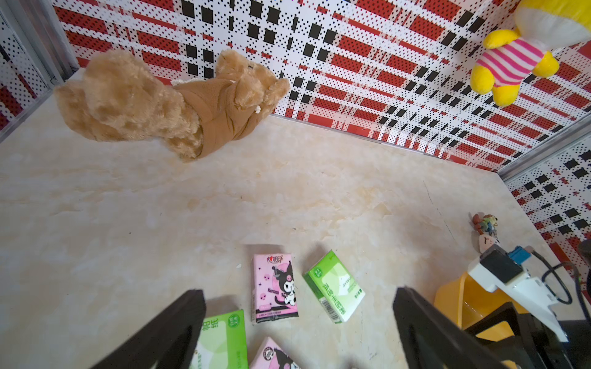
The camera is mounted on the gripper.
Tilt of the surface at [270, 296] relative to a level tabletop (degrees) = 1
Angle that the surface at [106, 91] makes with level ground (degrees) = 56
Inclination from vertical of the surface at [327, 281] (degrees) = 84
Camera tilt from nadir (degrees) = 40
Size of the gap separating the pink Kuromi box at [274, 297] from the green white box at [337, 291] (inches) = 0.7
